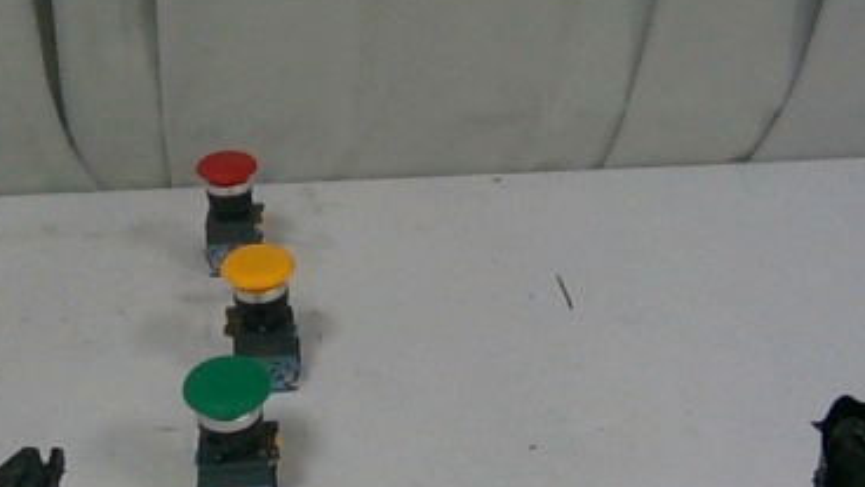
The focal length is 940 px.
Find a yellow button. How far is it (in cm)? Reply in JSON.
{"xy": [262, 267], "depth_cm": 48.0}
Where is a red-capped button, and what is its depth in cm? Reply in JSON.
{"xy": [224, 170], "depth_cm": 58.2}
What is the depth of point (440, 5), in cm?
63.2
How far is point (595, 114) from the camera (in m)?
0.690
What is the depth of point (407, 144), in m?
0.702
